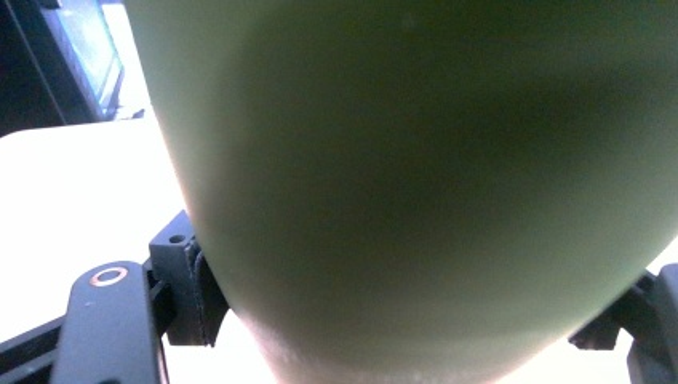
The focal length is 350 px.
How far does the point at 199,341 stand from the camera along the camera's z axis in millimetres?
79

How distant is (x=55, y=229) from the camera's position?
0.316 meters

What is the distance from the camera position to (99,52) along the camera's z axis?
1.471 meters

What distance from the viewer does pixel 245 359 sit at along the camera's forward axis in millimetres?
235

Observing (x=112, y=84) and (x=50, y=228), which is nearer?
(x=50, y=228)

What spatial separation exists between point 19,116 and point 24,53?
8.13 inches

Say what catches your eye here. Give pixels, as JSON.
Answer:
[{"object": "green bottle", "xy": [416, 184]}]

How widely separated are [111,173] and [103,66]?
4.794 ft

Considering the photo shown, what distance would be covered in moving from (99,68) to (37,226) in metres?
1.449

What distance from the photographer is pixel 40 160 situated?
1.202 ft

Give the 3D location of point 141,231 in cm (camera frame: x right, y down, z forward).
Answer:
(-18.2, 3.7, 32.0)

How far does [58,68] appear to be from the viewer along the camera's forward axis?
110.4 centimetres

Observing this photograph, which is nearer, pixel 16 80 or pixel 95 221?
pixel 95 221

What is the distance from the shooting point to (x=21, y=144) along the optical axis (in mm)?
372

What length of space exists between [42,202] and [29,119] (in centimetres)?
102.8

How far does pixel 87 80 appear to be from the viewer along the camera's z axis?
124.8 centimetres

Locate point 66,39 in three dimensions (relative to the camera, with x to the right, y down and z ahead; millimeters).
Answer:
(-901, -506, 1141)
